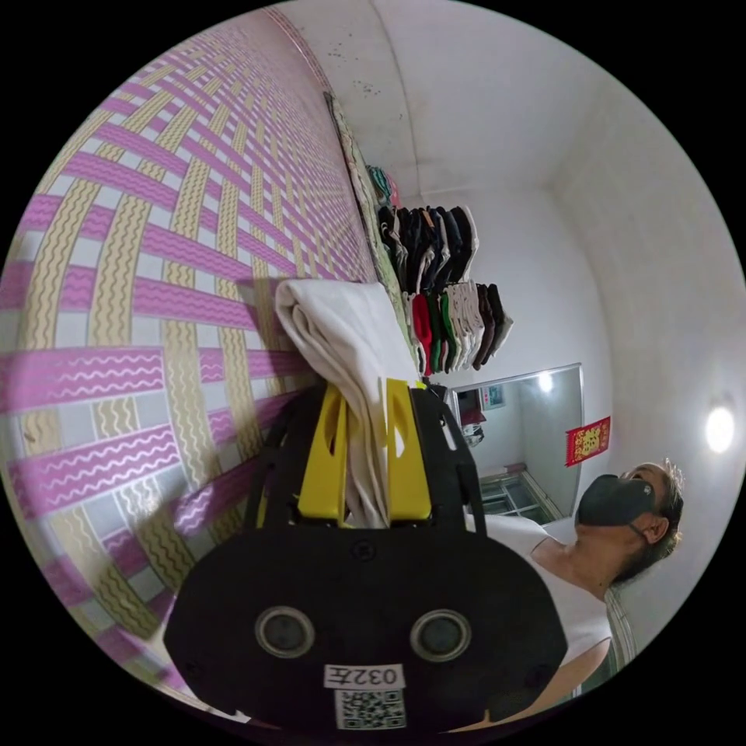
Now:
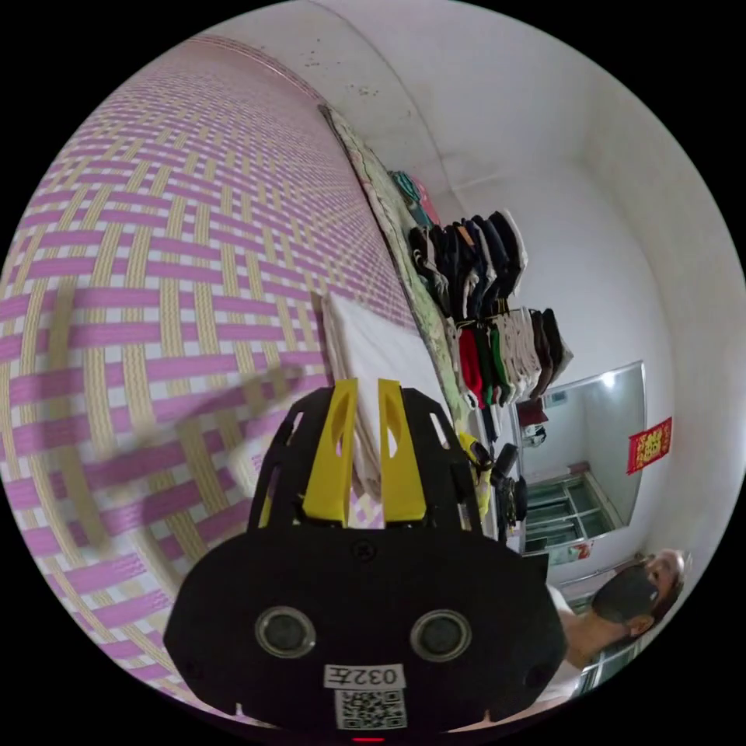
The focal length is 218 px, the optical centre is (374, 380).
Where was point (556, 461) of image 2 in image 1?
[493, 461]
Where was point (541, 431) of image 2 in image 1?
[479, 432]
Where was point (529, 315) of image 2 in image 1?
[475, 287]
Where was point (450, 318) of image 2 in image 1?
[404, 292]
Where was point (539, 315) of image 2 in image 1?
[484, 287]
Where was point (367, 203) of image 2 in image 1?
[349, 177]
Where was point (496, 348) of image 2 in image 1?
[445, 310]
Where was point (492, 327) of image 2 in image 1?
[442, 294]
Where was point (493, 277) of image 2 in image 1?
[447, 255]
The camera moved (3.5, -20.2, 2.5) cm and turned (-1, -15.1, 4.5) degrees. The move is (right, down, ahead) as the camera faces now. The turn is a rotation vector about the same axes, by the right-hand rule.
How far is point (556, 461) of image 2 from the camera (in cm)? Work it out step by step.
In image 1: (493, 461)
Lens distortion: too large to triangulate
Depth by eye ≈ 318.4 cm
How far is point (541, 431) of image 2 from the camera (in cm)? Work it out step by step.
In image 1: (479, 432)
Lens distortion: too large to triangulate
Depth by eye ≈ 339.0 cm
